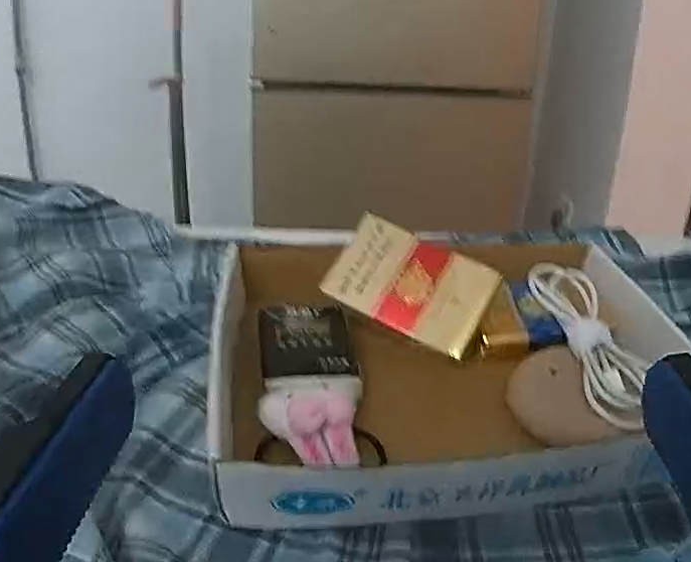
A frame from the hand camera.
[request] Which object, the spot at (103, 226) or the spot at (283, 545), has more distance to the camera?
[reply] It would be the spot at (103, 226).
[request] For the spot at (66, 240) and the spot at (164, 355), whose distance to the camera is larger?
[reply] The spot at (66, 240).
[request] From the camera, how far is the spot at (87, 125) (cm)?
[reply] Roughly 158.1 centimetres.
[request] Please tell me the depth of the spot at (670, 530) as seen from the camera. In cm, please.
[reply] Somewhere near 23.9 centimetres.
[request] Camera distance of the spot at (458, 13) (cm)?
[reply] 101.0 centimetres or so.
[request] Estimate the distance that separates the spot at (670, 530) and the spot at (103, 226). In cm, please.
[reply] My estimate is 41.3 centimetres.
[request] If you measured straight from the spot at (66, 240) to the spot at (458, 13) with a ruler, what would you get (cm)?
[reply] It's about 84.7 centimetres.
